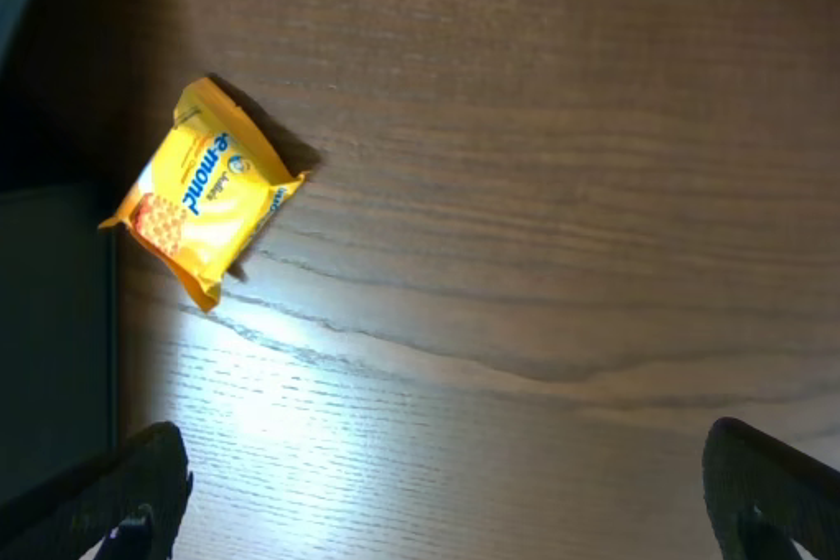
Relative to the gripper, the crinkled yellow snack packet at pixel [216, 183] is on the left.
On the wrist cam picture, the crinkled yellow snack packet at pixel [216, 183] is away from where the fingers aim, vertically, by 0.011 m up.
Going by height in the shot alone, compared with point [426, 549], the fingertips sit higher.
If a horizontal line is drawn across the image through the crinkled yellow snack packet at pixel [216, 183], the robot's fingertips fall below it.
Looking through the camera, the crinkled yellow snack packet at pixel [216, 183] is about 0.217 m away.
